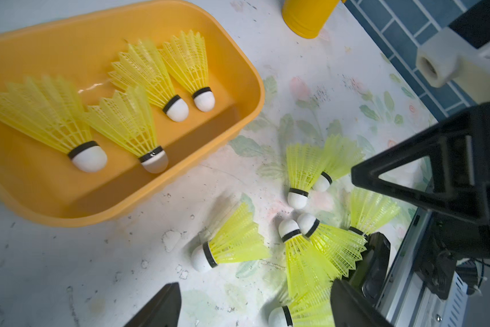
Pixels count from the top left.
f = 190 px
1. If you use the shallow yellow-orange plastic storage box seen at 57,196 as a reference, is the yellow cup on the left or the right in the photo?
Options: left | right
right
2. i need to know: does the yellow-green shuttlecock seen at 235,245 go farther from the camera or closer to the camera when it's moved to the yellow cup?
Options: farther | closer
farther
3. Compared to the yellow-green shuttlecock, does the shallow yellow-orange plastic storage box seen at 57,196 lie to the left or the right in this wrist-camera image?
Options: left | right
left
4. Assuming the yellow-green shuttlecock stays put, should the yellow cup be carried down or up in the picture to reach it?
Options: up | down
down
